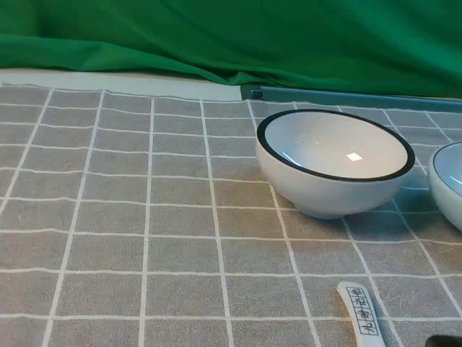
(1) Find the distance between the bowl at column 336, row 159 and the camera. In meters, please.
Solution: 0.447 meters
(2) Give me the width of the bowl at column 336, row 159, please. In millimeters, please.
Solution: 107 millimeters
